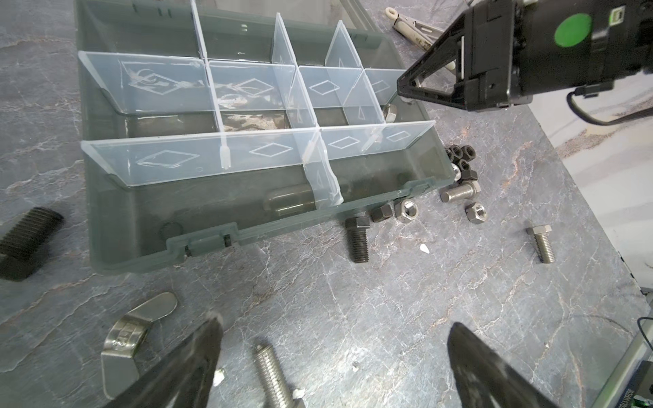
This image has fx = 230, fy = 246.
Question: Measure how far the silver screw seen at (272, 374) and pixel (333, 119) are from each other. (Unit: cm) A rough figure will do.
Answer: 24 cm

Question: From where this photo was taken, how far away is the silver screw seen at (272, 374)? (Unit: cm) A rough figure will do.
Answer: 16 cm

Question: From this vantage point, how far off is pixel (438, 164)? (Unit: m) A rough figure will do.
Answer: 0.26 m

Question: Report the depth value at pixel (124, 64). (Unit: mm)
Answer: 159 mm

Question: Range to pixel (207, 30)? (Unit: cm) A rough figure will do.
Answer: 22 cm

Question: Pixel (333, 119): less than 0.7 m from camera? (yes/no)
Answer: yes

